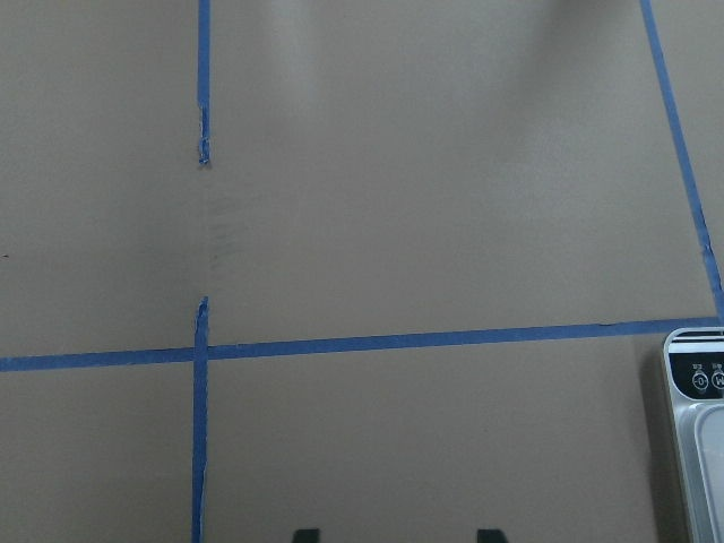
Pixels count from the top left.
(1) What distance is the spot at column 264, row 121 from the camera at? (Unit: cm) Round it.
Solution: 43
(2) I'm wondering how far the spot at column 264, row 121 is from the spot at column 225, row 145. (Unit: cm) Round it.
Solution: 4
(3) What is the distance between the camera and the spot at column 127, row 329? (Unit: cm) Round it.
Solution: 38
